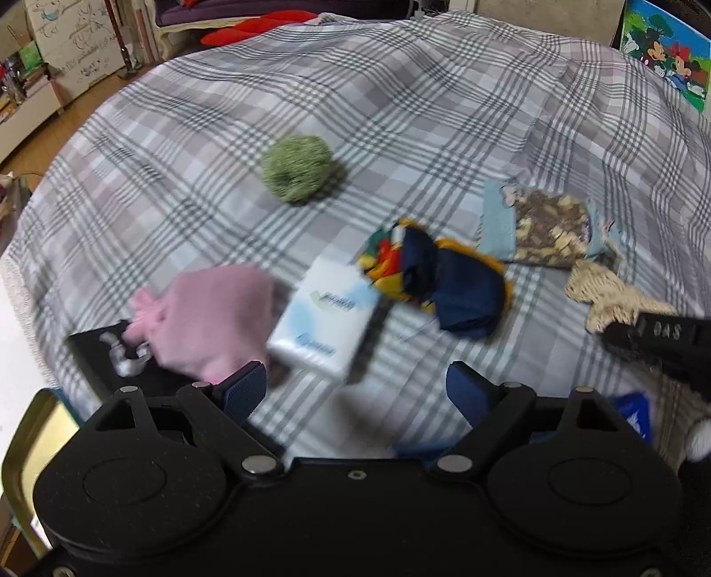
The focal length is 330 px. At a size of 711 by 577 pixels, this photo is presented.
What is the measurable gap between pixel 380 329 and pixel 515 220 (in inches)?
5.11

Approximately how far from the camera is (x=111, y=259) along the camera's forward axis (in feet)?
0.835

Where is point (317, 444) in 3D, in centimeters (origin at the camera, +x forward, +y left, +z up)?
(18.7, 2.6, -9.5)

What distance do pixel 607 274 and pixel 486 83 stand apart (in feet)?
1.118

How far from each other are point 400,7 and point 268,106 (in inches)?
36.91

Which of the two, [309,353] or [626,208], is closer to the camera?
[309,353]

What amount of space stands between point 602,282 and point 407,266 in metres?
0.151

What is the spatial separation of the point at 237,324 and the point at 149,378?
0.072 metres

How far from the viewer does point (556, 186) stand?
28.4 centimetres

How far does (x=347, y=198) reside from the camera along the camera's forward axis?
283mm

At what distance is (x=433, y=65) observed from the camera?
1.278 feet

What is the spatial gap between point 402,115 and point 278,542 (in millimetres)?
395

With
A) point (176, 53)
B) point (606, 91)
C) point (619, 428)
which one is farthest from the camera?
point (176, 53)

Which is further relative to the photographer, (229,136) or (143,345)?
(229,136)

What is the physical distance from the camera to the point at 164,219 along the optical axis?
10.94 inches

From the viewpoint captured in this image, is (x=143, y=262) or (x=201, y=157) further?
(x=201, y=157)

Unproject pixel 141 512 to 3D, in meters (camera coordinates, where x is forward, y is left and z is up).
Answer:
(0.040, 0.039, -0.040)

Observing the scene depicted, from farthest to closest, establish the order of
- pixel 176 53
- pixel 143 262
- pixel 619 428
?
pixel 176 53
pixel 143 262
pixel 619 428

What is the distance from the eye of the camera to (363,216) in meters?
0.270

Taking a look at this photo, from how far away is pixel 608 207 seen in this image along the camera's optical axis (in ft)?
0.911

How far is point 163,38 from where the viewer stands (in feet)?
4.286

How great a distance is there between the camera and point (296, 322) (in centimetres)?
19.4

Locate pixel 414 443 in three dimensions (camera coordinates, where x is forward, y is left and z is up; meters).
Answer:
(0.183, -0.033, -0.092)
